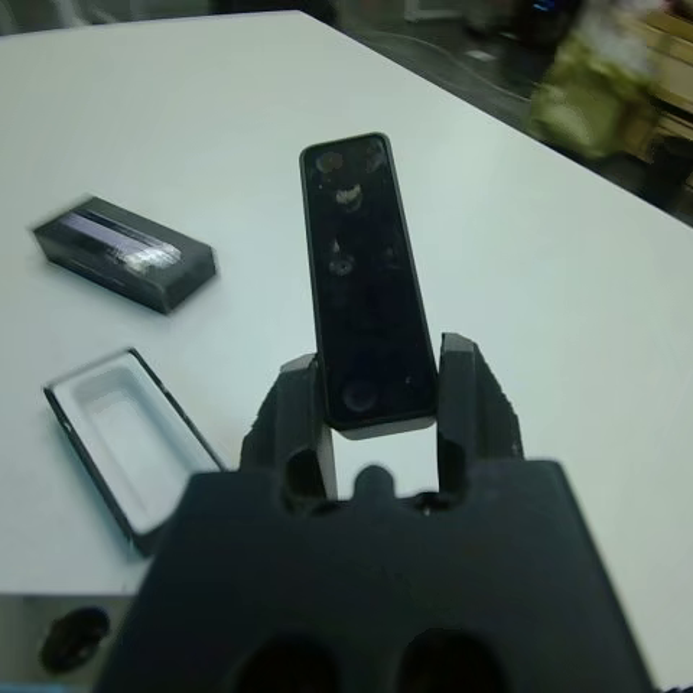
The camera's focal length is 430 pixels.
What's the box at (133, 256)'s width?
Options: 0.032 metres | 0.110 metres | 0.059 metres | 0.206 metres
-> 0.059 metres
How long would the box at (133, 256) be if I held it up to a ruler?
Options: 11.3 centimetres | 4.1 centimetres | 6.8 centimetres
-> 11.3 centimetres
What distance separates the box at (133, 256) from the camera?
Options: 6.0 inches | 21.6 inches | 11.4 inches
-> 11.4 inches
